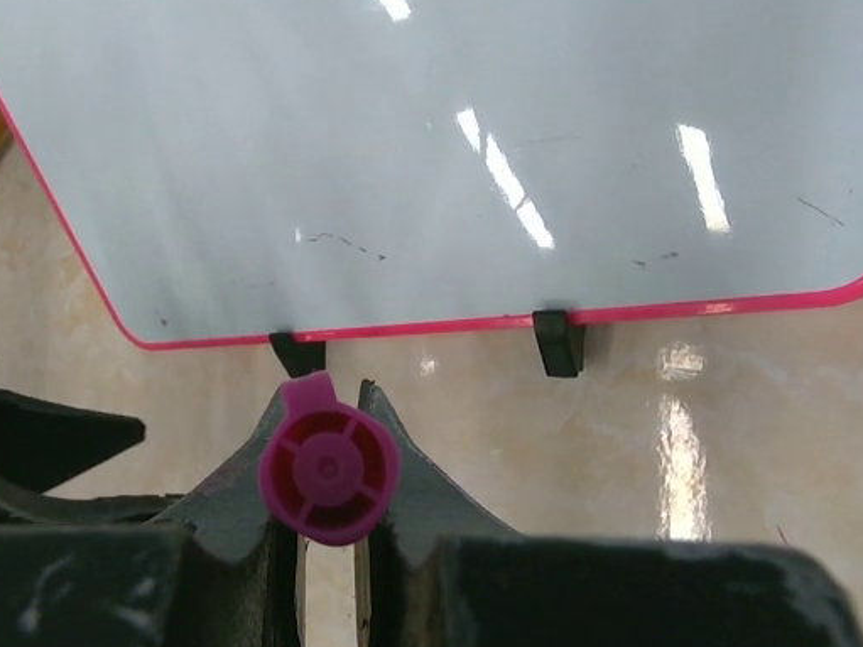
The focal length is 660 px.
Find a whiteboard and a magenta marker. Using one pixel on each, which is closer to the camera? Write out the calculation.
Whiteboard: at (330, 115), depth ~ 27.6 cm
Magenta marker: at (330, 462), depth ~ 7.5 cm
Comparison: 7.5 < 27.6
Closer to the camera: magenta marker
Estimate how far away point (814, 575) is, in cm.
3.5
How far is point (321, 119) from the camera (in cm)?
27.9
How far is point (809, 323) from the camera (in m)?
0.237
